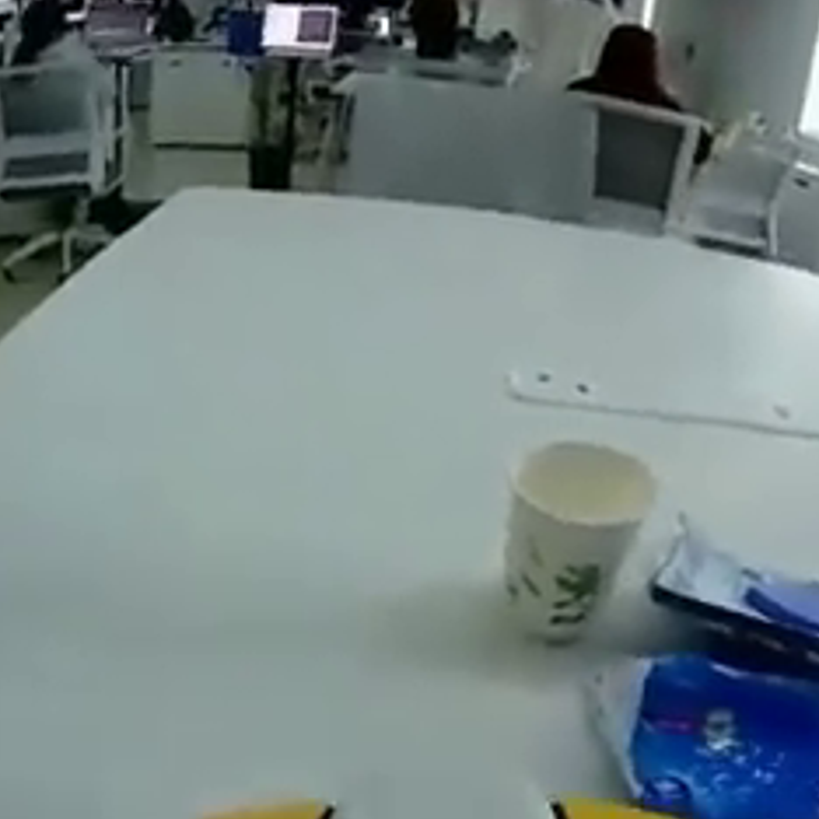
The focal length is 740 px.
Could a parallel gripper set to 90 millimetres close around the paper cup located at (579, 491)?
yep
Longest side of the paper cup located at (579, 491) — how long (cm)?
Around 9.5 centimetres, longest side.
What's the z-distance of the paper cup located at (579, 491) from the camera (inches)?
I'd estimate 13.8 inches.
